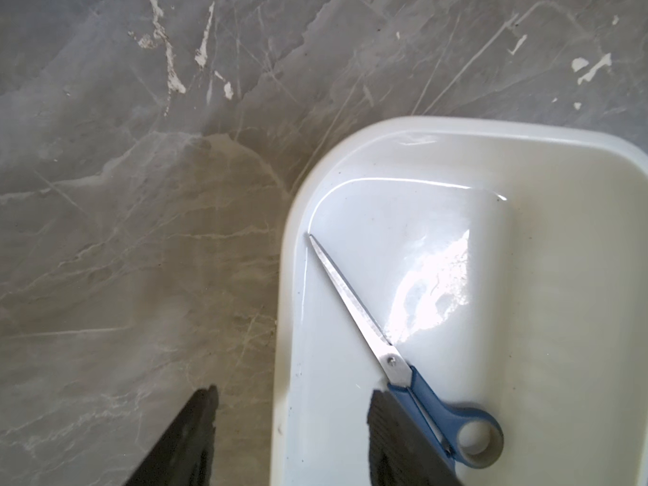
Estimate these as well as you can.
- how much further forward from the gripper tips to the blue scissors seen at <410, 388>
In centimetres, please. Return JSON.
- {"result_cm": 6.8}
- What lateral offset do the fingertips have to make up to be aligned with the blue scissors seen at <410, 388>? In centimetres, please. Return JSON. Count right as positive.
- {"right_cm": 7.4}
